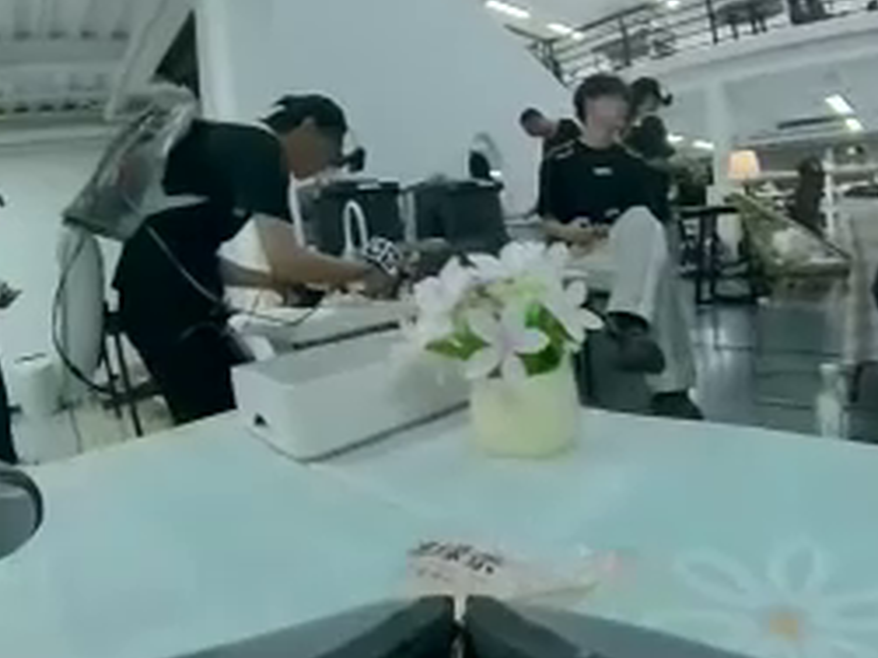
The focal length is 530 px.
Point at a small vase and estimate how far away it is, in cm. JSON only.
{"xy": [519, 418], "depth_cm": 46.8}
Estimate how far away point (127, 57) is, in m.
3.191
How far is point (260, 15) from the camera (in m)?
1.982
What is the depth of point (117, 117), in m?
4.212
